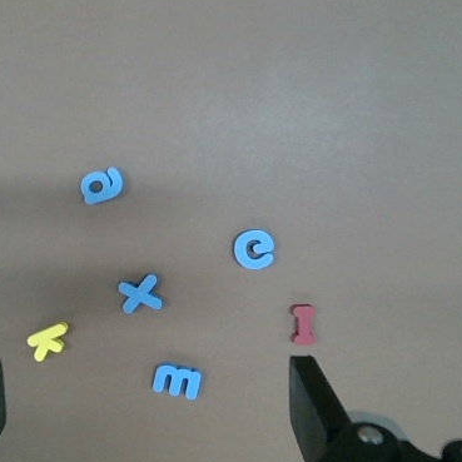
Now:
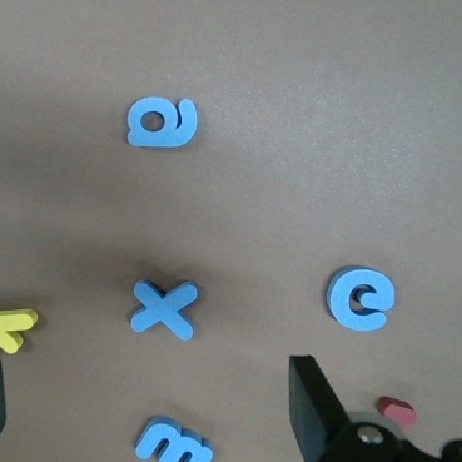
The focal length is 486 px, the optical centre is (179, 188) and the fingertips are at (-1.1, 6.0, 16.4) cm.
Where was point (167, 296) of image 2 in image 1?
[139, 286]
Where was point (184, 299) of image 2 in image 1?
[150, 284]
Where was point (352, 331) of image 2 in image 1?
[255, 270]
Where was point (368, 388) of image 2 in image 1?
[281, 303]
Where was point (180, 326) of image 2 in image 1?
[153, 301]
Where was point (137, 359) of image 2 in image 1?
[135, 331]
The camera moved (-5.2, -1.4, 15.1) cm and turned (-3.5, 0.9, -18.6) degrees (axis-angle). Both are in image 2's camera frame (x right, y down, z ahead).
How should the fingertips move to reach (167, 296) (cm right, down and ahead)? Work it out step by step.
In image 1: (139, 286)
Lens distortion: small
Without the rotation = (139, 286) rotated by (3.5, -0.9, 18.6) degrees = (108, 237)
Shift in x = 108 - 167 = -59 px
Pixels from centre = 108 - 179 = -71 px
Depth = (focal length * move right - pixels from centre * move ahead) / shift = (486 * (-5.2) - (-71) * 15.1) / (-59) = (-2527.2 - (-1072.1)) / (-59) = -1455.1 / (-59) = 24.7 cm
Right of the camera = (x - centre x) * depth / focal length = (167 - 179) * 24.7 / 486 = -0.6 cm
Down from the camera = (y - centre y) * depth / focal length = (296 - 188) * 24.7 / 486 = 5.5 cm
From the fingertips = (right, down, depth) - fingertips = (-0.6, 5.5, 24.7) - (-1.1, 6.0, 16.4) = (0.5, -0.5, 8.3) cm
If I closed now, would that point be between the fingertips? no
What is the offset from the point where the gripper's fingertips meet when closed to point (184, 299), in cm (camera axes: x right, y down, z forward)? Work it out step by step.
In image 1: (150, 284)
Lens distortion: small
Without the rotation = (150, 284) rotated by (3.5, -0.9, 18.6) degrees = (119, 239)
Shift in x = 119 - 184 = -65 px
Pixels from centre = 119 - 179 = -60 px
Depth = (focal length * move right - pixels from centre * move ahead) / shift = (486 * (-5.2) - (-60) * 15.1) / (-65) = (-2527.2 - (-906)) / (-65) = -1621.2 / (-65) = 24.9 cm
Right of the camera = (x - centre x) * depth / focal length = (184 - 179) * 24.9 / 486 = 0.3 cm
Down from the camera = (y - centre y) * depth / focal length = (299 - 188) * 24.9 / 486 = 5.7 cm
From the fingertips = (right, down, depth) - fingertips = (0.3, 5.7, 24.9) - (-1.1, 6.0, 16.4) = (1.4, -0.3, 8.5) cm
If I closed now, would that point be between the fingertips? no
